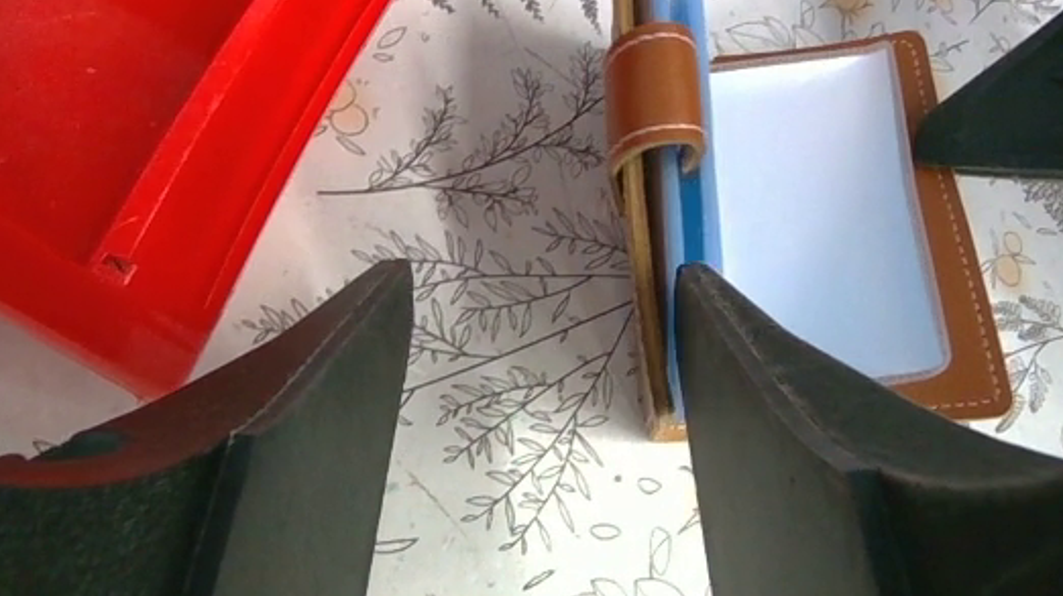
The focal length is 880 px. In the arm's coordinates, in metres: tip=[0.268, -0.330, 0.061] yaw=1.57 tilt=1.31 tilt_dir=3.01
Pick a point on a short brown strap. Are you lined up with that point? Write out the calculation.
Short brown strap: at (652, 55)
Going straight down, the gripper lands at: (442, 344)
Gap right in the picture ≈ 0.016 m
Gap up in the picture ≈ 0.041 m
Picture right, in the arm's axes = (cos(yaw), sin(yaw)) = (cos(1.57), sin(1.57)) = (0.001, 1.000)
Picture up, in the arm's axes = (-sin(yaw), cos(yaw)) = (-1.000, 0.001)
Move = gap right × picture right + gap up × picture up = 0.016 × (0.001, 1.000) + 0.041 × (-1.000, 0.001) = (-0.041, 0.016) m
Goal = tip + move = (0.268, -0.330) + (-0.041, 0.016) = (0.227, -0.314) m
Distance to move = √((-0.041)² + 0.016²) = 0.044 m
Lined up (within 0.02 m)? 0.044 ≥ 0.02, so no
